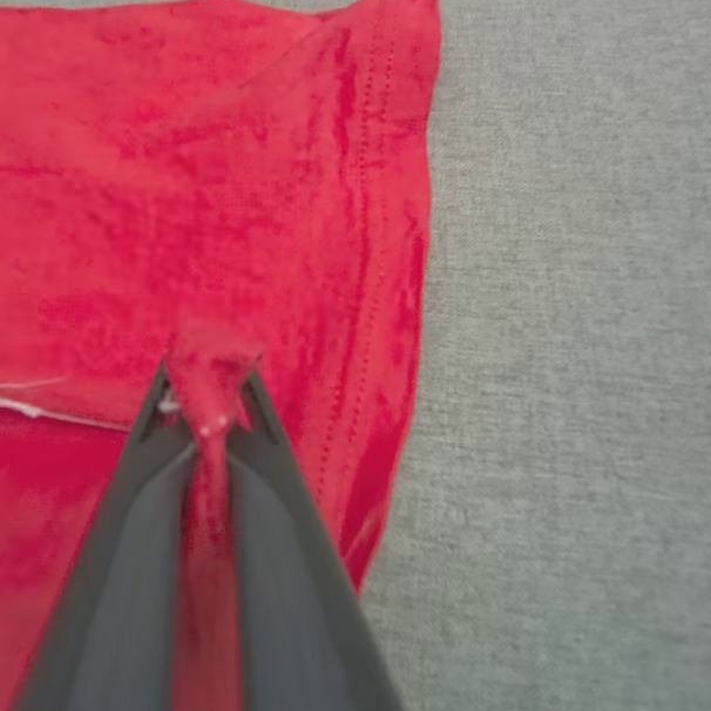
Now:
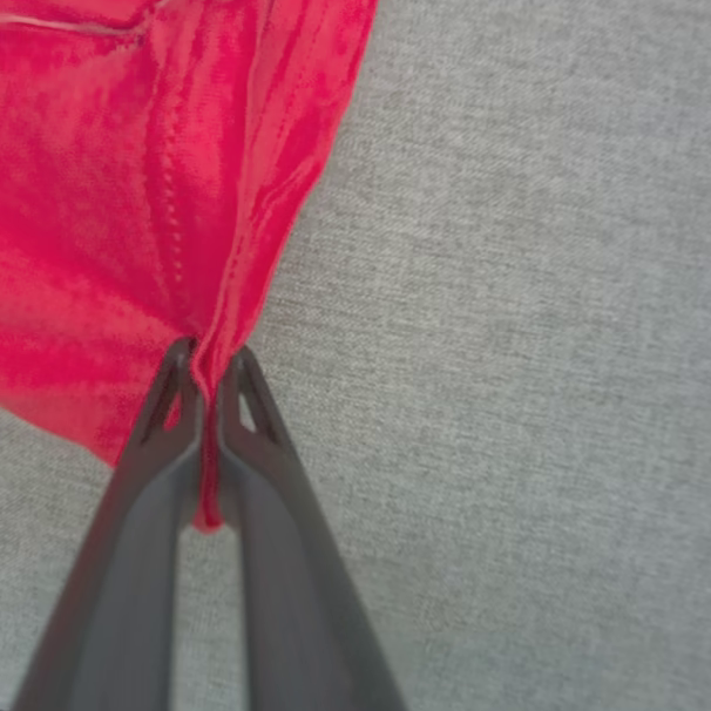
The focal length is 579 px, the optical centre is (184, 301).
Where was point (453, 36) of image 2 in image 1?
[584, 603]
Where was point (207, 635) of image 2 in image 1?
out of view
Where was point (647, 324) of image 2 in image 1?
out of view
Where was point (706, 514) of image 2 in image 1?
out of view
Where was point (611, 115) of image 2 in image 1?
out of view
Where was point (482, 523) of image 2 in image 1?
out of view
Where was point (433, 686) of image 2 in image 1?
out of view
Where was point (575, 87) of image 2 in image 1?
out of view
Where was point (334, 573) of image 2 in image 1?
on the gripper
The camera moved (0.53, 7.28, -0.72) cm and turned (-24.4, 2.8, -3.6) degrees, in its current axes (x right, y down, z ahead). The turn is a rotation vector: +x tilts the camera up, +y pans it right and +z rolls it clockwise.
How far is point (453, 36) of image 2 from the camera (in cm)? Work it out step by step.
In image 1: (584, 603)
Lens distortion: too large to triangulate
Depth by eye ≈ 13.2 cm
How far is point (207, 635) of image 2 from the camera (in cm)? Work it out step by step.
In image 1: out of view, so can't triangulate
Depth by eye ≈ 14.1 cm
